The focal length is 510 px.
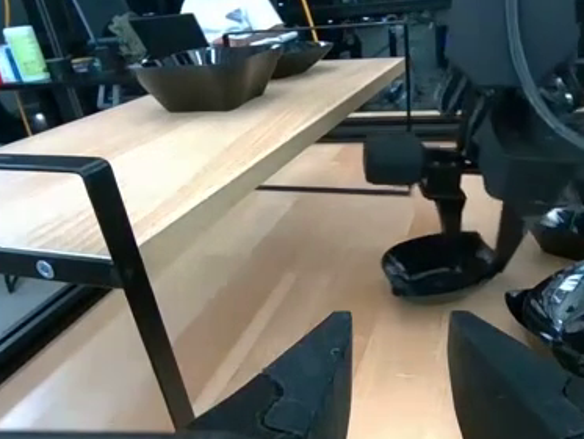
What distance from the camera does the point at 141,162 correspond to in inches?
11.19

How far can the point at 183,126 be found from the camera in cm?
35.0

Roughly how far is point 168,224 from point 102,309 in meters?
0.27

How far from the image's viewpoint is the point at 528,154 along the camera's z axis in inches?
10.94

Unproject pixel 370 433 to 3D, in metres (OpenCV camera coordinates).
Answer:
(0.042, 0.115, 0.265)

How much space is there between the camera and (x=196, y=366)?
1.134 feet

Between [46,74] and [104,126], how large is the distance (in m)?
2.42

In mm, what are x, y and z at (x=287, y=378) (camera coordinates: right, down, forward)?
(-1, 23, 72)

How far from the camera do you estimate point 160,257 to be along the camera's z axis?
0.20 m

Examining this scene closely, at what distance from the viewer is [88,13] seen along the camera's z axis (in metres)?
2.32

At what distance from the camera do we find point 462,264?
1.200 ft

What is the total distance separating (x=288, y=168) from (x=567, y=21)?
483 millimetres

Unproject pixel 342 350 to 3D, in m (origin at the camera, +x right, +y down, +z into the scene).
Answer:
(0.009, 0.022, 0.084)

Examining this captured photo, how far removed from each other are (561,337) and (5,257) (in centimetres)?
26.6

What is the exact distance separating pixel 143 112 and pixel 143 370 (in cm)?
19.0

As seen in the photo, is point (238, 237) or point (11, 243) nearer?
point (11, 243)

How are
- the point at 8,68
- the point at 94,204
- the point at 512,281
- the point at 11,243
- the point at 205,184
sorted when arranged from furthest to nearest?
the point at 8,68, the point at 512,281, the point at 205,184, the point at 11,243, the point at 94,204

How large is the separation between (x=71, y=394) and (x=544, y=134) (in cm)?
33.4

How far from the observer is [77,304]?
0.45 metres

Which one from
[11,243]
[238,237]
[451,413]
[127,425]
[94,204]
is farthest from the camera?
[238,237]

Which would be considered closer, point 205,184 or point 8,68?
point 205,184

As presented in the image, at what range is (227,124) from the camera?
0.34 metres
